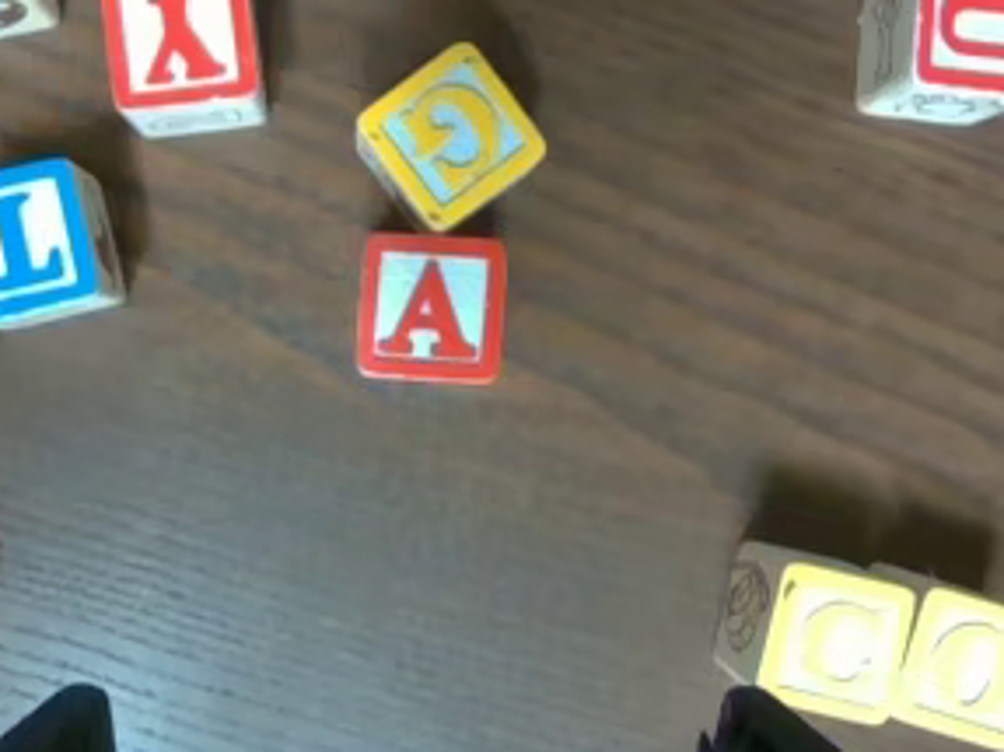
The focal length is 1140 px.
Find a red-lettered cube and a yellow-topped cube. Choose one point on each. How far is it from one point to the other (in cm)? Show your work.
Red-lettered cube: pixel (180, 12), depth ≈ 23.7 cm
Yellow-topped cube: pixel (446, 134), depth ≈ 23.9 cm
Offset in the image plane ≈ 6.1 cm
Depth offset = 23.9 − 23.7 = 0.2 cm
Distance = √(offset in the image plane² + depth offset²) = √(6.1² + 0.2²) = 6.1 cm
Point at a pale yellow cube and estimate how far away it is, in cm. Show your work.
Pixel: (841, 617)
Edges: (771, 626), (900, 657)
Apparent span = √((900 − 771)² + (657 − 626)²) = 133 px
Actual span ≈ 2.9 cm
Distance = focal length × actual span / apparent span = 1140 × 2.9 / 133 = 24.9 cm
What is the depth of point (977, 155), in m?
0.275
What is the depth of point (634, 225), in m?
0.271
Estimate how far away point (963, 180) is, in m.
0.275
